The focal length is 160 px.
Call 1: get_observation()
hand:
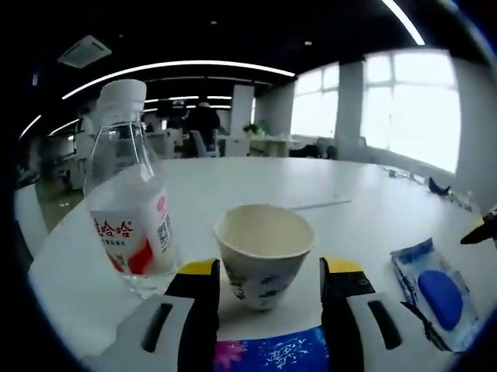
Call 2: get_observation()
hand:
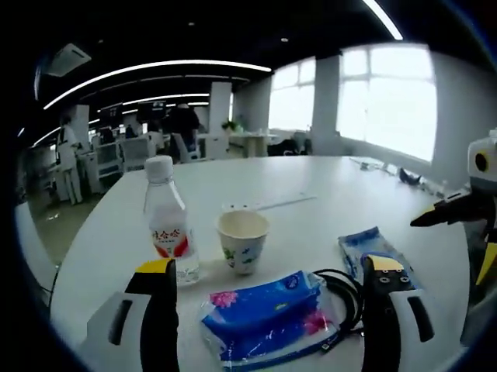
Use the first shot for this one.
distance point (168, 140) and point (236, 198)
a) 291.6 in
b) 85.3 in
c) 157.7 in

b) 85.3 in

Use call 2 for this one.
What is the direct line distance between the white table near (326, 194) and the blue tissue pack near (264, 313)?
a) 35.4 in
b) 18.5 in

b) 18.5 in

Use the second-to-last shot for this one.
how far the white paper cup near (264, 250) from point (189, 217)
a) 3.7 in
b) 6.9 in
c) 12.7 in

b) 6.9 in

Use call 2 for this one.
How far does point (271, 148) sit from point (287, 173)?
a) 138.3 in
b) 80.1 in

b) 80.1 in

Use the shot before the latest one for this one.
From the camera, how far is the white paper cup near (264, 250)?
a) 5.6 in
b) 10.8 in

a) 5.6 in

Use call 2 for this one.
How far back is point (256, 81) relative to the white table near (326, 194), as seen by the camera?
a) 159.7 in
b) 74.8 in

a) 159.7 in

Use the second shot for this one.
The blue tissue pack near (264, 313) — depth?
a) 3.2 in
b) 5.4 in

b) 5.4 in

